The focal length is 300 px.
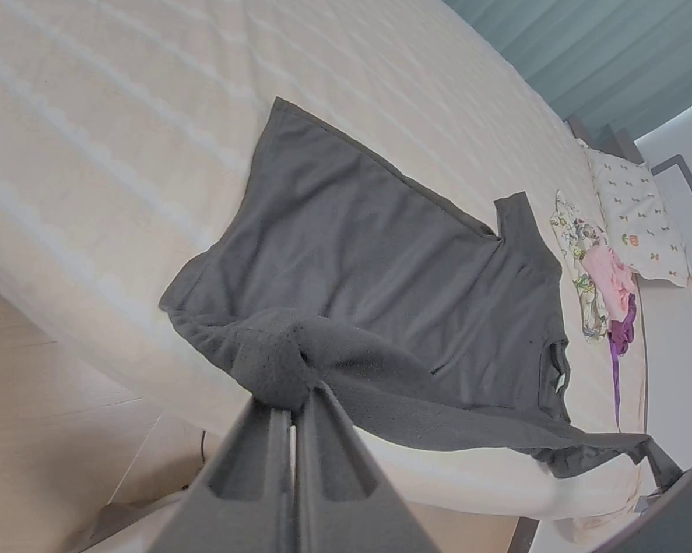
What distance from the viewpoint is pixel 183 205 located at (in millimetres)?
217

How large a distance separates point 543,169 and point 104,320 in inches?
37.32

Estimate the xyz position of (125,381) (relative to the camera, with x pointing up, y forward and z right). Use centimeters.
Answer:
(-8.6, 18.8, -16.0)

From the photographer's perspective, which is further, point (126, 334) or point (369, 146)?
point (369, 146)

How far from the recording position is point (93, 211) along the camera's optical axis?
0.17 metres

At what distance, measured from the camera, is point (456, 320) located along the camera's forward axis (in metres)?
0.35

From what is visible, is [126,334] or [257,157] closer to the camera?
[126,334]

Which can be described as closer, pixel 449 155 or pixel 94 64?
pixel 94 64

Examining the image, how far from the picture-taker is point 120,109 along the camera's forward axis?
19.6 centimetres

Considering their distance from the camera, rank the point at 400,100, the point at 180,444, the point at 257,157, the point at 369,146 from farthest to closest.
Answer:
the point at 180,444, the point at 400,100, the point at 369,146, the point at 257,157

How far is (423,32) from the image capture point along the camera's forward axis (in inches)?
23.88

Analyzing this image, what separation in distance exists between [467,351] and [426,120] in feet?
1.15

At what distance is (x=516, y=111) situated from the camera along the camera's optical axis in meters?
0.78

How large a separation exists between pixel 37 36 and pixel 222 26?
0.23 metres

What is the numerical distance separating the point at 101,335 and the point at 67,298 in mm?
37

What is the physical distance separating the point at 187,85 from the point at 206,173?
0.11 metres

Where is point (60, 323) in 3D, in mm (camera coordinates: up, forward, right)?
(-44, 166, -208)

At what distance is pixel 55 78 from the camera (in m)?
0.16

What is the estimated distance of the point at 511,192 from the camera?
1.814 feet

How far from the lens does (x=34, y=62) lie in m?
0.15

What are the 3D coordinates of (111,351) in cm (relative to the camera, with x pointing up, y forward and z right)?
(-6.1, 18.0, -16.7)

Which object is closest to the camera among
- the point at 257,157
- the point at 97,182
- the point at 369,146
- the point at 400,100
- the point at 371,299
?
the point at 97,182

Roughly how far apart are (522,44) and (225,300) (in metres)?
1.81
